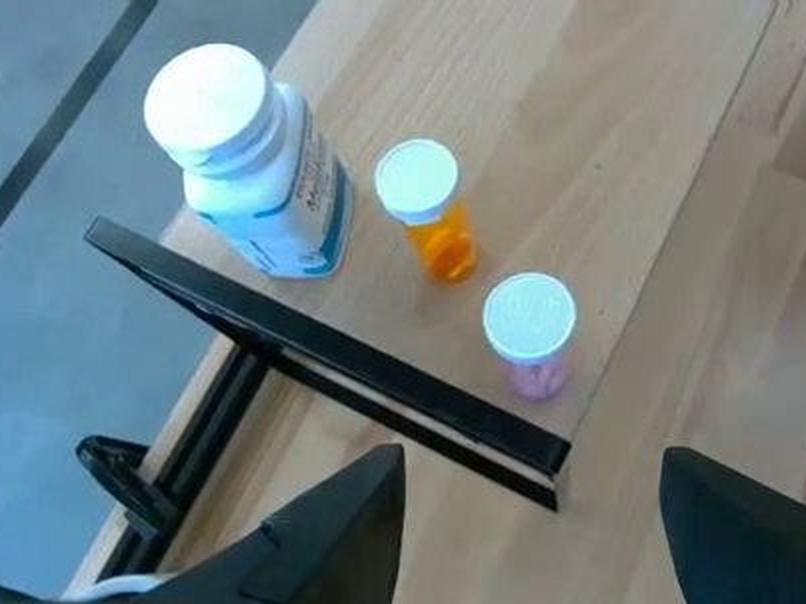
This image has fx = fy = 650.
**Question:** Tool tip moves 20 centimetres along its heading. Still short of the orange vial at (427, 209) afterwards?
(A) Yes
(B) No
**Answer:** (B) No

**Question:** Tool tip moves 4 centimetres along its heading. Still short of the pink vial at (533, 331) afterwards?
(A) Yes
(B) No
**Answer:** (A) Yes

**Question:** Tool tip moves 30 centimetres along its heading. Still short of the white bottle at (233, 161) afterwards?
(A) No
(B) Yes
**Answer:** (A) No

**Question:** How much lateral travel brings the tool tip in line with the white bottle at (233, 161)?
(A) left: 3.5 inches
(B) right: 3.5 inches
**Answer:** (A) left: 3.5 inches

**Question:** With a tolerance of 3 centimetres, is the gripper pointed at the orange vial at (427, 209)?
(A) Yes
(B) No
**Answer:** (B) No

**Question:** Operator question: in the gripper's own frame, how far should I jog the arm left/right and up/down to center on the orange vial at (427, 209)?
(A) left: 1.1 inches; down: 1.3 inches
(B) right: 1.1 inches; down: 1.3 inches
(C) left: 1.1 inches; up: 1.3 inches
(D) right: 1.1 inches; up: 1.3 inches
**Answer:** (C) left: 1.1 inches; up: 1.3 inches

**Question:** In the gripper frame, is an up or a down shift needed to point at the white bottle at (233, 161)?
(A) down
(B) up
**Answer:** (B) up

